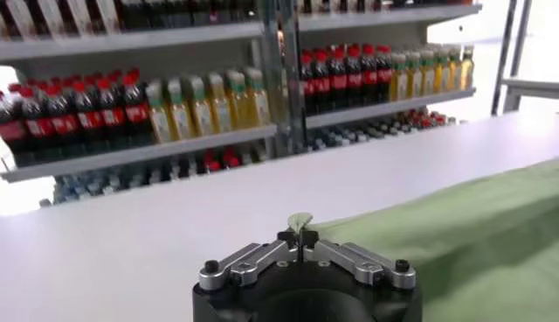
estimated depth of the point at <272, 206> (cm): 42.5
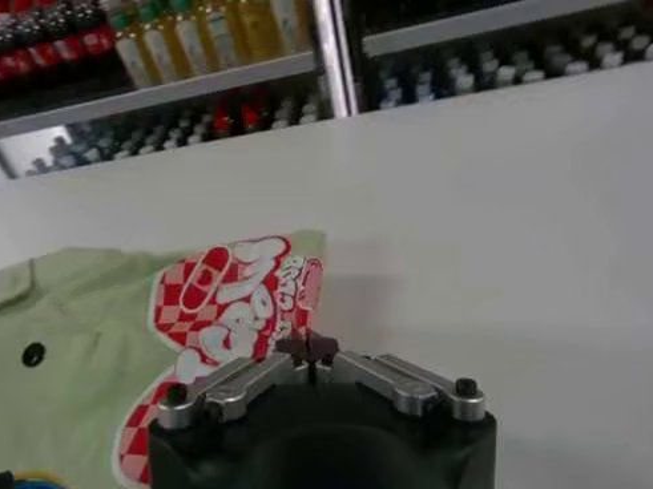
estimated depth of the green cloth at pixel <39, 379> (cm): 24.7
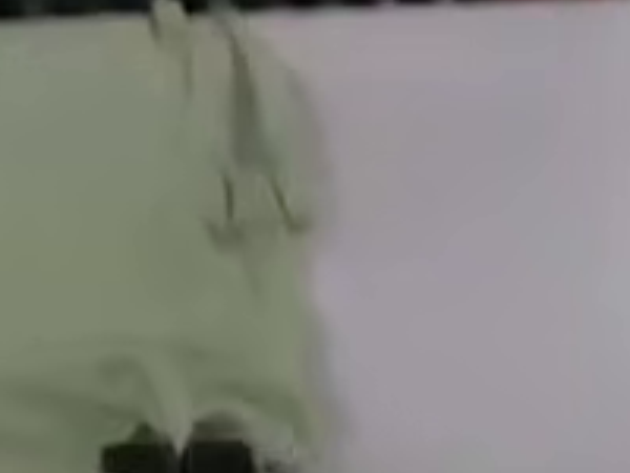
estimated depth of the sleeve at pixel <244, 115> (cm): 47.9
